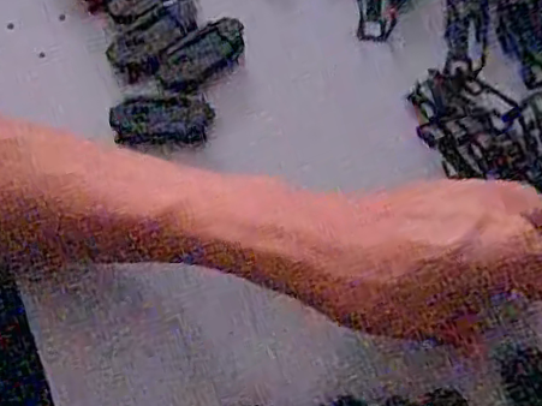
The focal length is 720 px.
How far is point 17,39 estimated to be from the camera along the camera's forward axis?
368 mm

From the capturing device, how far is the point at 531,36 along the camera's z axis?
391 mm

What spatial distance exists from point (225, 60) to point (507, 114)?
147 mm

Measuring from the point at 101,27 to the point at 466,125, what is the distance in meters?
0.195

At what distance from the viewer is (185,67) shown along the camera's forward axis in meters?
0.366

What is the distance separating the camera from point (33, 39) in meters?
0.368

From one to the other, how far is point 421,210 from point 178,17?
16.6 centimetres

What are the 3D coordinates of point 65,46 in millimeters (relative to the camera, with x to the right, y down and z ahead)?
(-107, -82, 368)

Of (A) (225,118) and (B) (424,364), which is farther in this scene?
(A) (225,118)

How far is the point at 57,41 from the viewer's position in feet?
1.211

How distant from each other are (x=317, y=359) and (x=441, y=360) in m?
0.053

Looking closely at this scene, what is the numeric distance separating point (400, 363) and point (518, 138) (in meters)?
0.137

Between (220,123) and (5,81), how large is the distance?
0.113 m

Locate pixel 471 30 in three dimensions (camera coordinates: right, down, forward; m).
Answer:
(0.102, -0.089, 0.395)

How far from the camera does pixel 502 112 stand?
389mm

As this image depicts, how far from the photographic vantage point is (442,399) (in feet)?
1.066

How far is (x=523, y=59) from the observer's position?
1.283 ft

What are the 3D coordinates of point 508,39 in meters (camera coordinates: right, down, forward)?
(0.120, -0.084, 0.393)

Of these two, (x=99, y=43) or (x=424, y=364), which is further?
(x=99, y=43)

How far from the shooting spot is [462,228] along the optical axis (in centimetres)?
28.5
